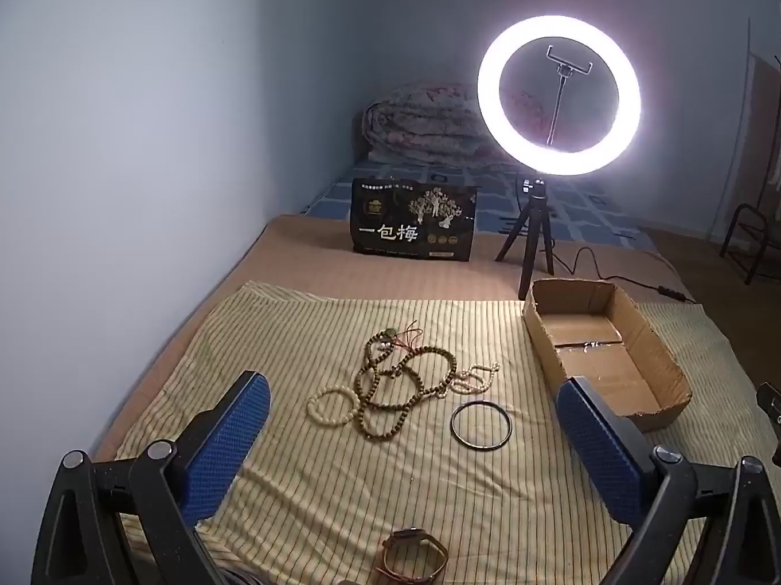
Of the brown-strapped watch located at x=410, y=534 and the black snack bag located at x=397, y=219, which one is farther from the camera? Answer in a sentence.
Of the black snack bag located at x=397, y=219 and the brown-strapped watch located at x=410, y=534, the camera is farther from the black snack bag.

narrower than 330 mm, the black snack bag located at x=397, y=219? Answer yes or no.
Yes.

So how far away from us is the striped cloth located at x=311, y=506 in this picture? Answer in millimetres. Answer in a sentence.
Looking through the camera, the striped cloth located at x=311, y=506 is about 279 mm away.

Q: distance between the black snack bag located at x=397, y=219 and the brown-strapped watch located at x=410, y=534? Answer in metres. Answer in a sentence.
The 3D distance between the black snack bag located at x=397, y=219 and the brown-strapped watch located at x=410, y=534 comes to 0.523 m.

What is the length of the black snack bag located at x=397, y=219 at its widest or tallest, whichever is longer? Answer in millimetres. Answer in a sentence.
Tip to tip, the black snack bag located at x=397, y=219 measures about 230 mm.

